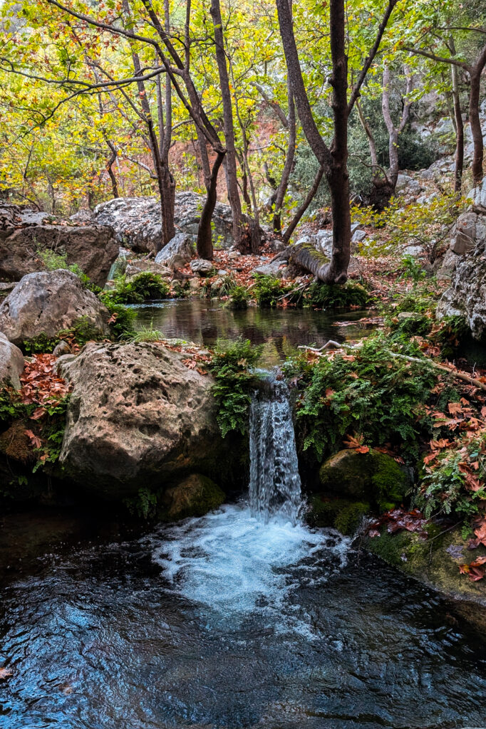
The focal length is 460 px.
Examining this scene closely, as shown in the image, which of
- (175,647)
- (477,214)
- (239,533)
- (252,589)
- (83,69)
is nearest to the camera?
(175,647)

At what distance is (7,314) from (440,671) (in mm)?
6873

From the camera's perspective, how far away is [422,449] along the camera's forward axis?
5098 mm

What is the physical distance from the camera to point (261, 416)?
5820 mm

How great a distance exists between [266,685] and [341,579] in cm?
134

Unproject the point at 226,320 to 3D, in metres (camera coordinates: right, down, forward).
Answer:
(-0.39, -1.06, 11.02)

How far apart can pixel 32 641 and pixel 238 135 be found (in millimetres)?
23594

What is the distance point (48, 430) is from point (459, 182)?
14.1m

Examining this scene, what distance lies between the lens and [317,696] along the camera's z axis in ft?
10.4

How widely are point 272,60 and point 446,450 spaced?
20709 mm

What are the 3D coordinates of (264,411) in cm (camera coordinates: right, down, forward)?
(28, 61, 584)

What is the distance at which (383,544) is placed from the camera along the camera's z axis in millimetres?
4637

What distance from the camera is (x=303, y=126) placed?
8234mm

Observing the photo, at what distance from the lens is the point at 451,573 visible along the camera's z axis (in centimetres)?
407

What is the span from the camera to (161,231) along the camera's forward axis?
20531 mm

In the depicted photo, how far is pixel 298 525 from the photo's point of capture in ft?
17.4

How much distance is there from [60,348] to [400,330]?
5125 millimetres

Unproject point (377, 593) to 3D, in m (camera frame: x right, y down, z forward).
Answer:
(1.22, 2.08, 4.12)

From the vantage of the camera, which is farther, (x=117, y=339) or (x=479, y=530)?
(x=117, y=339)

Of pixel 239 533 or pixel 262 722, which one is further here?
pixel 239 533

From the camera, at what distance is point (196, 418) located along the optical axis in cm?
553

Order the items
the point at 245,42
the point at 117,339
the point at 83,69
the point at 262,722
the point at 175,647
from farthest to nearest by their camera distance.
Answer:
the point at 83,69, the point at 245,42, the point at 117,339, the point at 175,647, the point at 262,722

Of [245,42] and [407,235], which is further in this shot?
[245,42]
